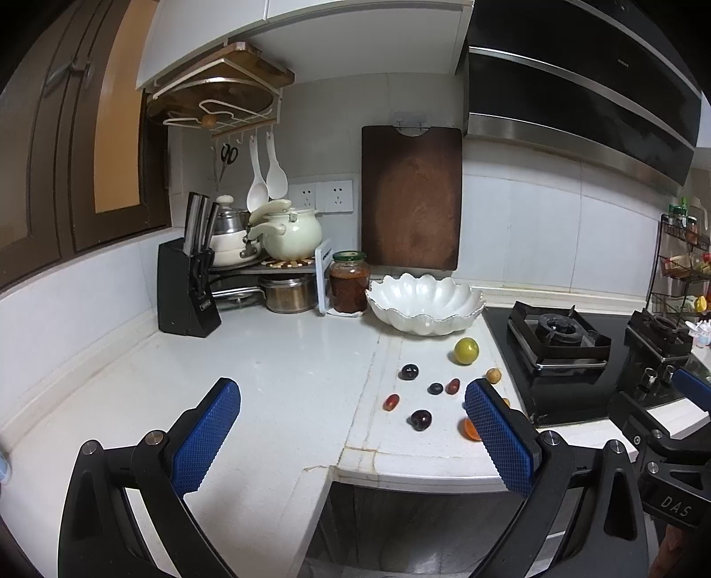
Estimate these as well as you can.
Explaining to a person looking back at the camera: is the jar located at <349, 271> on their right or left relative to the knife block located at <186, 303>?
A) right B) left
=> B
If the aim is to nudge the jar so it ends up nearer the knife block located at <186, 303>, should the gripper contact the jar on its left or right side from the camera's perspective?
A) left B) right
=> B
